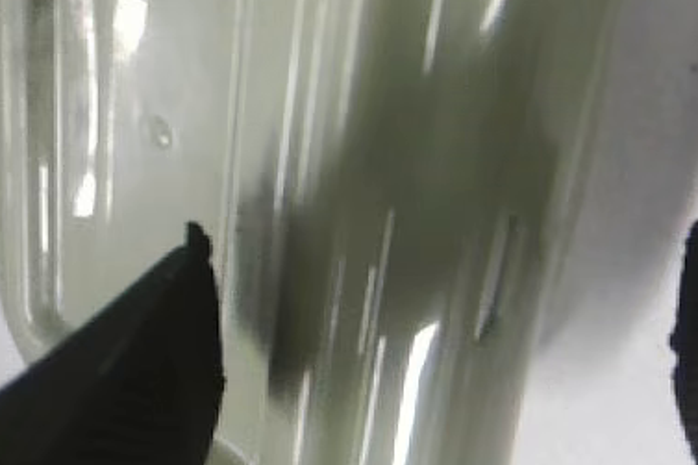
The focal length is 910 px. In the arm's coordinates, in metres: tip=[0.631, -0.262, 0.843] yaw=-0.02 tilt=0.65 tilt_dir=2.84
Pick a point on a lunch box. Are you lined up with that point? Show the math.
Lunch box: at (304, 125)
Spot straight below the gripper: (445, 299)
Offset right in the picture: about -0.013 m
Offset up in the picture: about 0.025 m
Picture right, in the arm's axes = (cos(yaw), sin(yaw)) = (cos(-0.02), sin(-0.02)) = (1.000, -0.020)
Picture up, in the arm's axes = (-sin(yaw), cos(yaw)) = (0.020, 1.000)
Move = offset right * picture right + offset up * picture up = -0.013 * (1.000, -0.020) + 0.025 * (0.020, 1.000) = (-0.012, 0.025) m
New position = tip + move = (0.631, -0.262) + (-0.012, 0.025) = (0.619, -0.237) m
Distance to move = sqrt((-0.012)^2 + 0.025^2) = 0.028 m
Lined up (within 0.02 m)? 0.028 >= 0.02, so no
